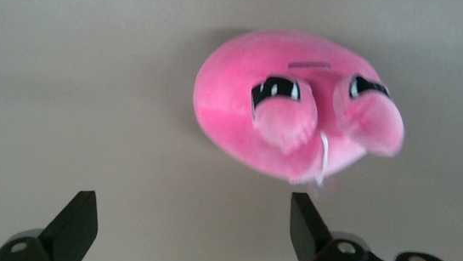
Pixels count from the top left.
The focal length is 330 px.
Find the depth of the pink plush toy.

24.3 cm

